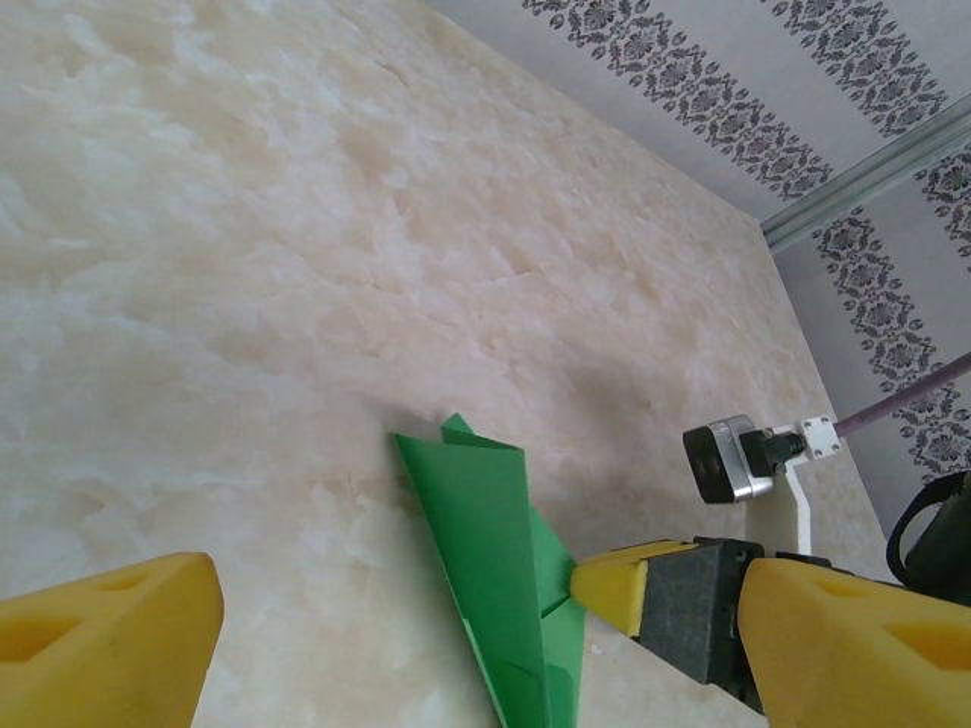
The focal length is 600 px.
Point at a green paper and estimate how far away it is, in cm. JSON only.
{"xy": [507, 564], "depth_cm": 24.1}
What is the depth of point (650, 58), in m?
0.610
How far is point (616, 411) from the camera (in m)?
0.427
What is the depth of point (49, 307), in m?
0.226
